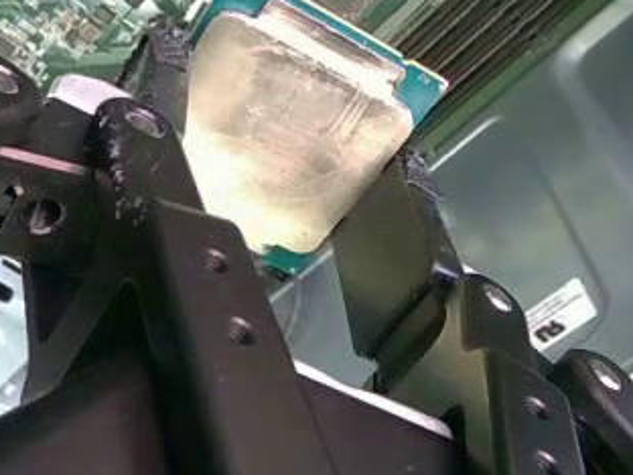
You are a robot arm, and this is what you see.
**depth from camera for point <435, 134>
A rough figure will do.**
33 centimeters

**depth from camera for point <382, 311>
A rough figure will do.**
13 centimeters

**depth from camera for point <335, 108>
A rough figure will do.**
14 centimeters

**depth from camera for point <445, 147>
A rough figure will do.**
34 centimeters

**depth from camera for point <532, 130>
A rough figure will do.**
31 centimeters

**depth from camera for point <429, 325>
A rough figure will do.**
12 centimeters

